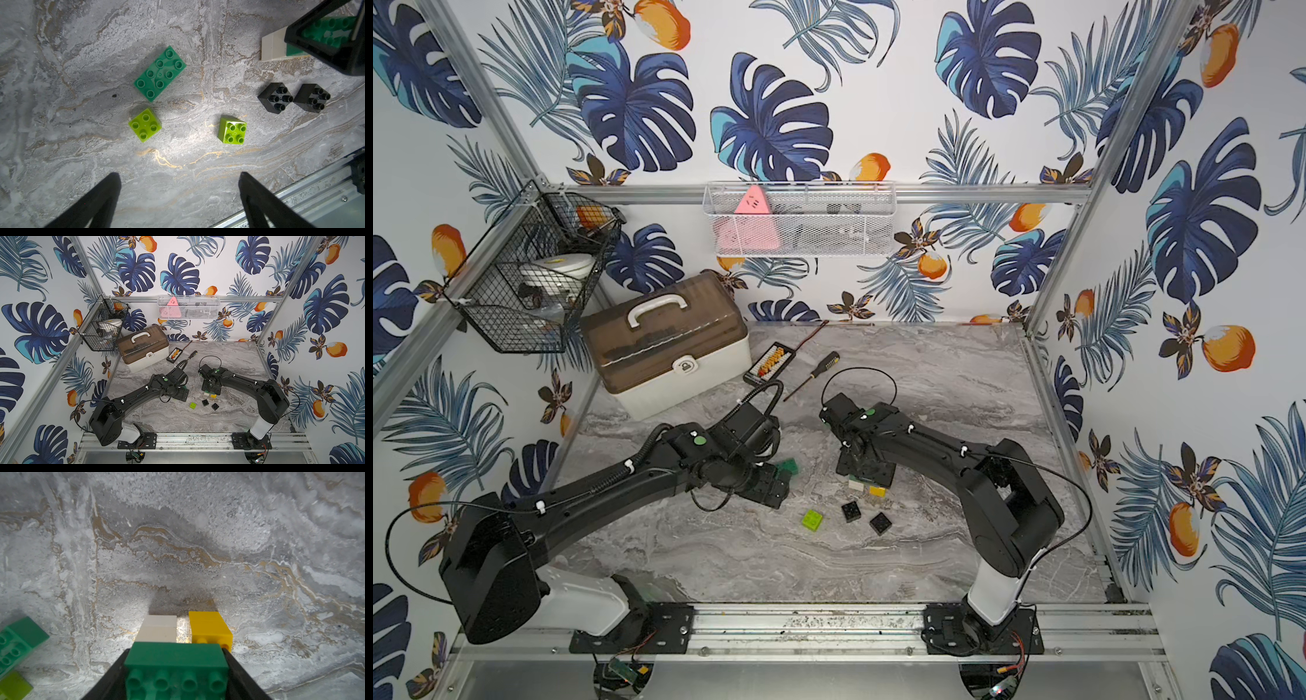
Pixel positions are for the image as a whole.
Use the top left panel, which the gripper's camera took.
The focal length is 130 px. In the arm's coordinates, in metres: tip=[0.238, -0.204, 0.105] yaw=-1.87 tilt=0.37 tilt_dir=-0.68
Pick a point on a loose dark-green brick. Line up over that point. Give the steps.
Loose dark-green brick: at (160, 74)
Going straight down, the gripper lands at: (171, 137)
Error right in the image ≈ -0.014 m
Error up in the image ≈ 0.082 m
Image right, in the arm's axes = (cos(yaw), sin(yaw)) = (cos(-1.87), sin(-1.87)) = (-0.295, -0.956)
Image up, in the arm's axes = (-sin(yaw), cos(yaw)) = (0.956, -0.295)
Move = error right × image right + error up × image up = -0.014 × (-0.295, -0.956) + 0.082 × (0.956, -0.295) = (0.083, -0.011) m
Goal = tip + move = (0.238, -0.204) + (0.083, -0.011) = (0.321, -0.215) m
Distance to move = √(0.083² + (-0.011)²) = 0.084 m
Already lined up (within 0.02 m)? 0.084 ≥ 0.02, so no
